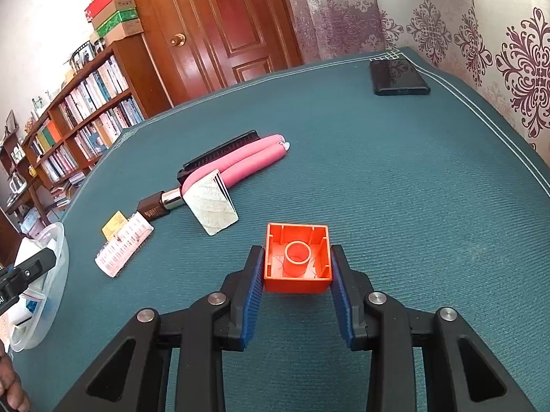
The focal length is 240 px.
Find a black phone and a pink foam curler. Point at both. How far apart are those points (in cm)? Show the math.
Black phone: at (392, 76), depth: about 31.3 cm
Pink foam curler: at (251, 148), depth: about 23.4 cm
Gap across the image: about 23.3 cm
Depth gap = 31.3 - 23.4 = 7.9 cm
Distance = sqrt(gap across the image^2 + depth gap^2) = sqrt(23.3^2 + 7.9^2) = 24.6 cm
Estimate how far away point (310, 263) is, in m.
0.117
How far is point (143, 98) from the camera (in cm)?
95.4
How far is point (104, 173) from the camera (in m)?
0.391
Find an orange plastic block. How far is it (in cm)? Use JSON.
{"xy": [296, 250], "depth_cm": 11.7}
